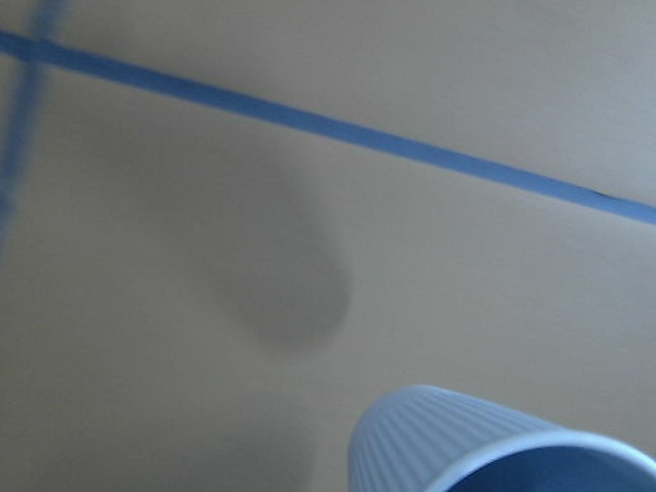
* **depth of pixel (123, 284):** 10.8 inches
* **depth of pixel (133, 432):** 11.1 inches
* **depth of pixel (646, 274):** 13.3 inches
